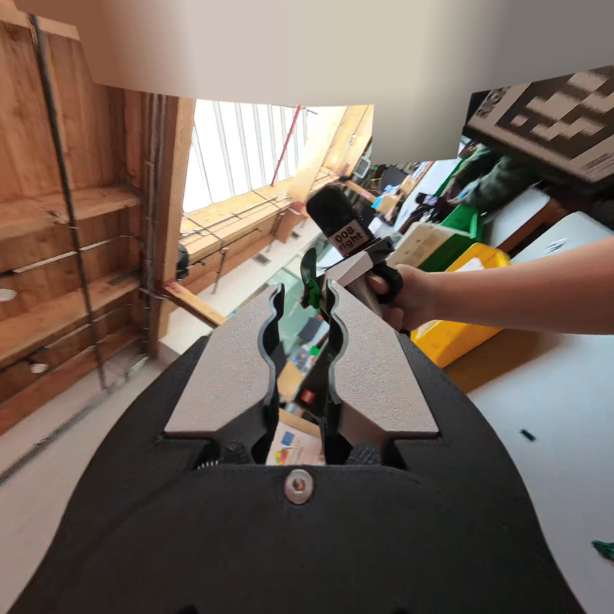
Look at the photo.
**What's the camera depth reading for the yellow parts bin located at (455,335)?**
about 559 millimeters

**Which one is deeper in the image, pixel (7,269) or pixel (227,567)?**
pixel (7,269)

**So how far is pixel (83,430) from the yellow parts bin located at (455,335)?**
about 5008 millimeters

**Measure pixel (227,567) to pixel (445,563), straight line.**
about 35 millimeters

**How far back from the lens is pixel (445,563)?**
about 41 millimeters

